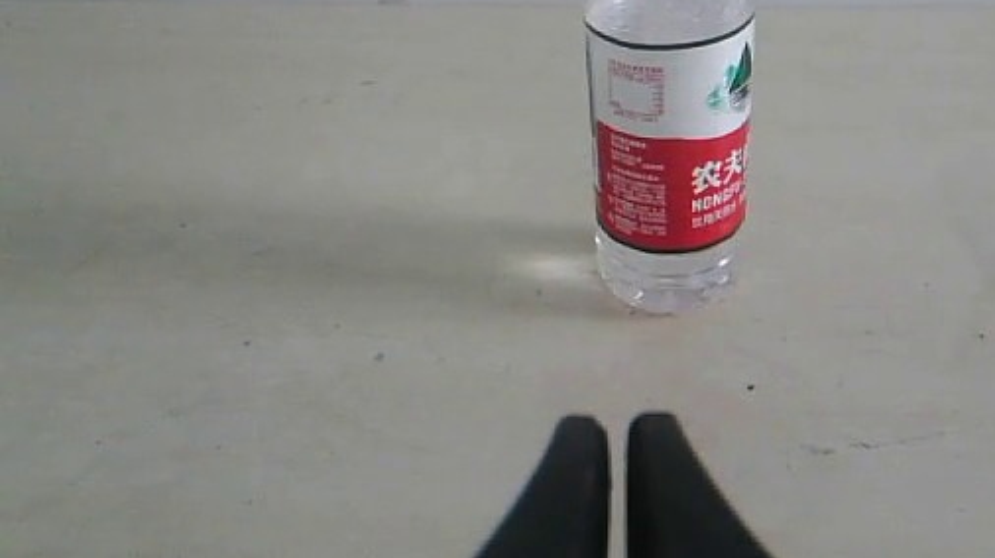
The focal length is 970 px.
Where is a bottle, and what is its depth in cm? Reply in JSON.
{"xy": [671, 6], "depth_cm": 34.2}
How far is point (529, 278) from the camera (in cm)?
43.8
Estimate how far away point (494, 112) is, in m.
0.565
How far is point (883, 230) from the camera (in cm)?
46.2
